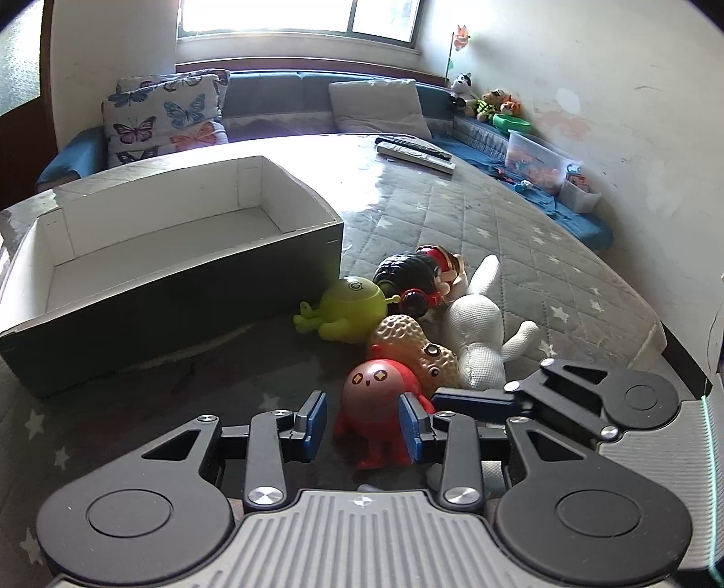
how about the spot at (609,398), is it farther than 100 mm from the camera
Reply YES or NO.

YES

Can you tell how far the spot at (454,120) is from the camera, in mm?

~2036 mm

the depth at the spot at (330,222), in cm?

~23.5 cm

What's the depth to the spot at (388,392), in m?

~0.180 m

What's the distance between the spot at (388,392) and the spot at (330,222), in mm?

~128 mm

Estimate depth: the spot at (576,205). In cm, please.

~148.5 cm

